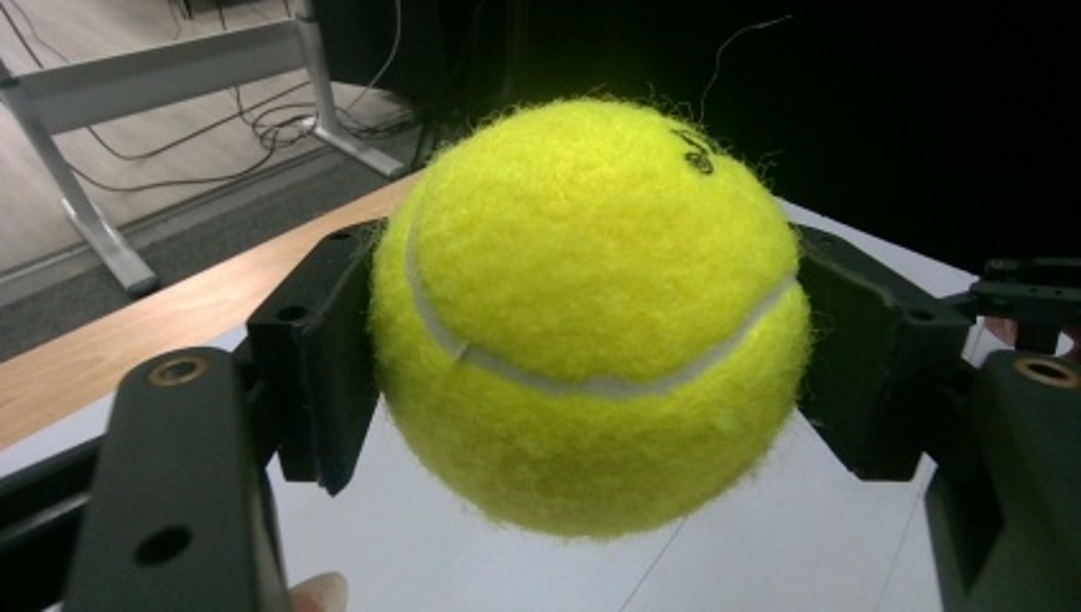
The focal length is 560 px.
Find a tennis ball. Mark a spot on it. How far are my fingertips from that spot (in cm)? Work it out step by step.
Where the fingertips would meet: at (564, 282), depth ≈ 10.8 cm
Tennis ball: at (590, 317), depth ≈ 7.4 cm
Ahead = object depth − fingertip depth = 7.4 − 10.8 = -3.4 cm
Right of the fingertips ≈ 0.2 cm
Down from the fingertips ≈ 0.6 cm
Straight-line distance = √(ahead² + right² + down²) = √((-3.4)² + 0.2² + 0.6²) = 3.5 cm
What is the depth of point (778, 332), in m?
0.082
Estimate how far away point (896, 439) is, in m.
0.083
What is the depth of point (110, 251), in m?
1.403
